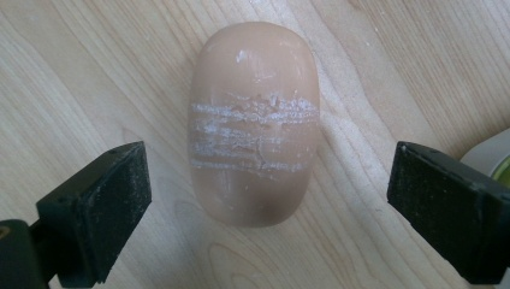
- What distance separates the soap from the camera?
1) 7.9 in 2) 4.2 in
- 2
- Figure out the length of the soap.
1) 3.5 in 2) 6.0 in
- 1
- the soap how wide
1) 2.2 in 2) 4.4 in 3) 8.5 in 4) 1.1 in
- 1
